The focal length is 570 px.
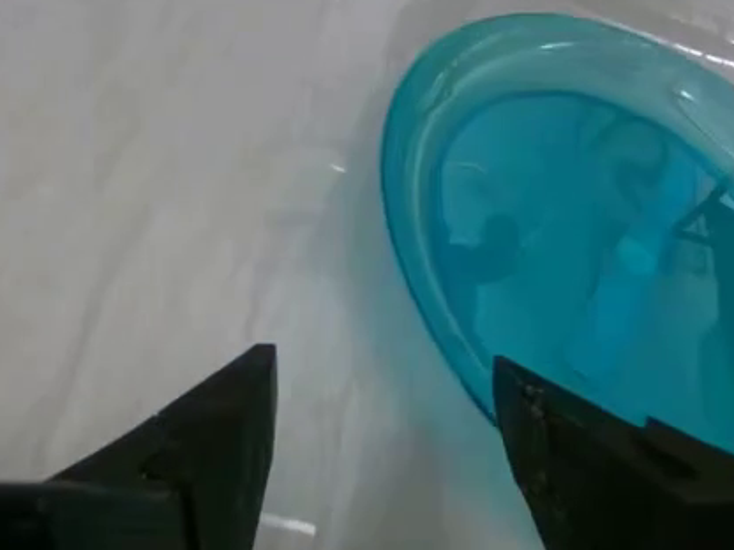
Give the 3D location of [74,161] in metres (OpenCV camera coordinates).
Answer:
(-0.064, -0.025, 0.120)

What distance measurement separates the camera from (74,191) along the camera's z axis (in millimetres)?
117

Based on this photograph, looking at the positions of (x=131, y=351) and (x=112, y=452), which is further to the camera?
(x=131, y=351)

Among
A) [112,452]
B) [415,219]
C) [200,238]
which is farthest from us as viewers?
[415,219]

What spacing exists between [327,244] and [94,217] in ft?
0.17

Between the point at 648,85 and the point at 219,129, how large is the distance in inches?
5.58

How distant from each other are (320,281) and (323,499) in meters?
0.05

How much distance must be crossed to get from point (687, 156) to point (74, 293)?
0.598 feet

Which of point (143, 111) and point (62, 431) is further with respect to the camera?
point (143, 111)

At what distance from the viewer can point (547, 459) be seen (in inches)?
3.40

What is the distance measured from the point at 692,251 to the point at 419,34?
103 millimetres

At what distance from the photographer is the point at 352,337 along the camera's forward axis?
12.4 cm

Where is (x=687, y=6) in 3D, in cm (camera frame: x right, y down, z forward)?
(13.1, -11.1, 24.3)

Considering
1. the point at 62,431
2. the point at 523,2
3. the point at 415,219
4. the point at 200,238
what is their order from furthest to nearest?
the point at 523,2 > the point at 415,219 > the point at 200,238 > the point at 62,431

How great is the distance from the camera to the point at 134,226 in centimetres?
11.8

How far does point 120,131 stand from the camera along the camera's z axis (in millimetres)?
128

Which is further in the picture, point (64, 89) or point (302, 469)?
point (64, 89)

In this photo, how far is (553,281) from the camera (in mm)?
149

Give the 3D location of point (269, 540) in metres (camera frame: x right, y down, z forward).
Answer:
(-0.017, 0.047, 0.100)

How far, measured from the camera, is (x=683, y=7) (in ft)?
0.79

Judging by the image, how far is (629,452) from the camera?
6.9cm

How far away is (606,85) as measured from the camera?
0.19 metres
